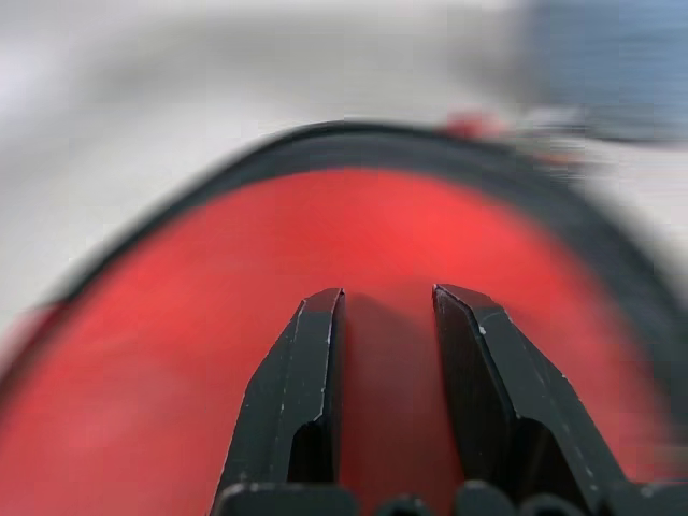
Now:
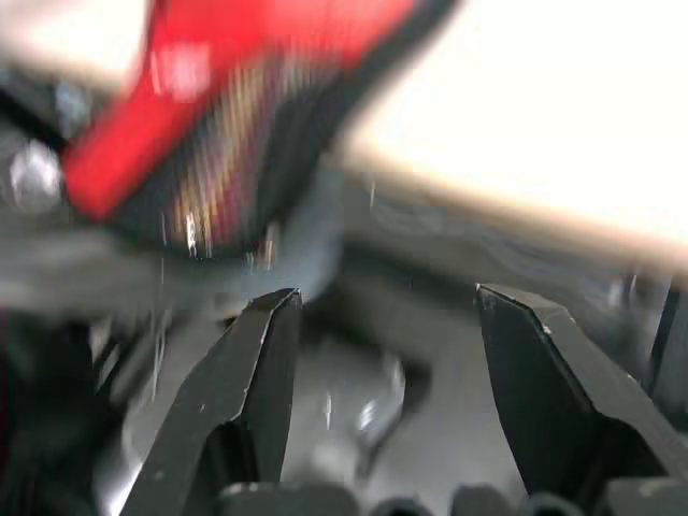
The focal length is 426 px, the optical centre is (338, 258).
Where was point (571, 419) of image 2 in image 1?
on the gripper
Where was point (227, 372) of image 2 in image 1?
on the gripper
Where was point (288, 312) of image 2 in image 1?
on the gripper
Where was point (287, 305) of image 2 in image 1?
on the gripper
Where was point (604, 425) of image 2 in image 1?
on the gripper
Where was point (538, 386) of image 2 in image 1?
on the gripper
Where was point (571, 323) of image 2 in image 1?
on the gripper
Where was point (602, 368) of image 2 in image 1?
on the gripper
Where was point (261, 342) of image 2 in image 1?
on the gripper
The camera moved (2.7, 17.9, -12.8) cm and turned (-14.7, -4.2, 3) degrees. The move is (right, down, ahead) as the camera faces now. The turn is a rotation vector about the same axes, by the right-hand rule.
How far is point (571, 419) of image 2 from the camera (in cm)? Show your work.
In image 1: it moves with the camera, so can't triangulate
Depth ~ 6.4 cm
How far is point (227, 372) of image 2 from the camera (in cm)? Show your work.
In image 1: it moves with the camera, so can't triangulate
Depth ~ 6.7 cm
